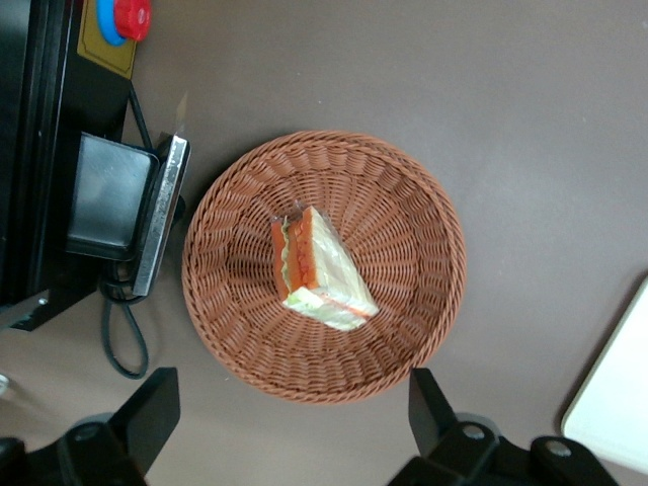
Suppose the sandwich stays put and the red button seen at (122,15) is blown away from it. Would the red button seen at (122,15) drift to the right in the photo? no
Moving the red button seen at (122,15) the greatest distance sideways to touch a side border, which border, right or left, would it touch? right
